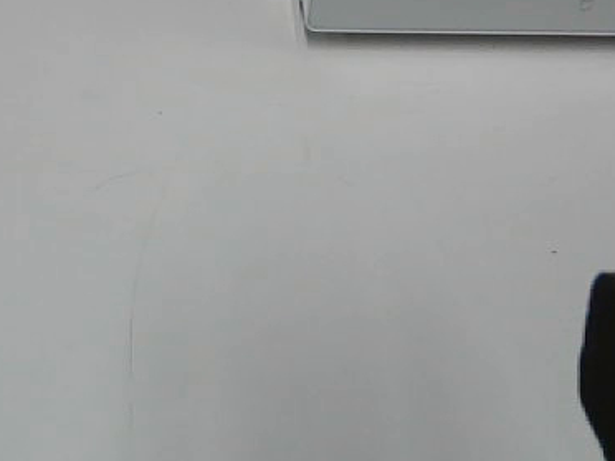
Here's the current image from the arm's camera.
The point at (28, 379) vs the point at (61, 123), which is nearer the lens? Tell me briefly.
Answer:
It's the point at (28, 379).
How far off is the point at (414, 321) from whoever took this picture? Tell me briefly.
Answer:
Close to 16.7 inches.
Given the point at (445, 177) and the point at (349, 408), return the one closer to the camera. Tell me briefly.
Answer:
The point at (349, 408) sits closer.
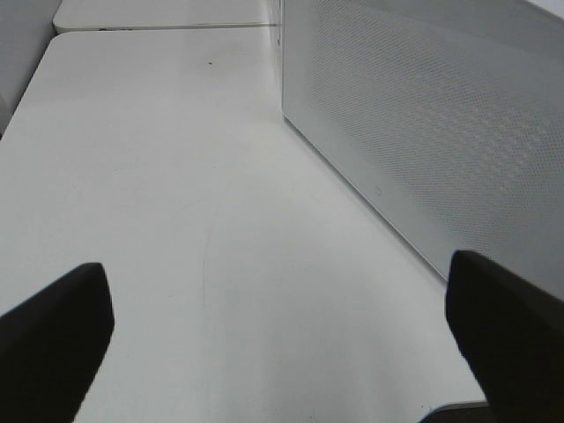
The point at (50, 116) vs the point at (448, 332), which is nearer the lens? Tell me briefly.
Answer:
It's the point at (448, 332).
How far off is the point at (90, 324) from whoever took this picture? Tell me briefly.
Answer:
Close to 4.3 inches.
Given the point at (294, 19) and the point at (152, 411), return the one closer to the camera. Tell me briefly.
Answer:
The point at (152, 411) sits closer.
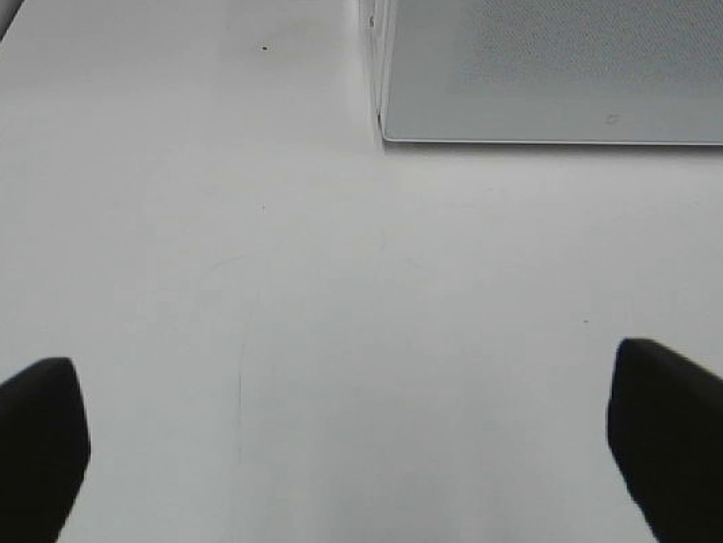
The point at (153, 87) vs the point at (335, 513), which is nearer the lens? Tell me briefly.
Answer:
It's the point at (335, 513).
How far off is the point at (303, 274) from whoever took this picture? Tell me briefly.
Answer:
Close to 18.5 inches.
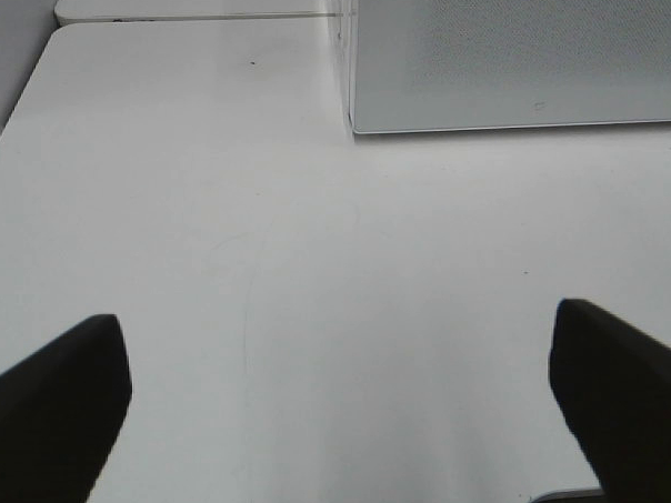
The point at (367, 264) vs the point at (616, 460), which is nearer the lens? Tell me briefly.
Answer:
It's the point at (616, 460).
How far off is the point at (344, 250) from whoever took this picture? Tell me briefly.
Answer:
Close to 17.7 inches.
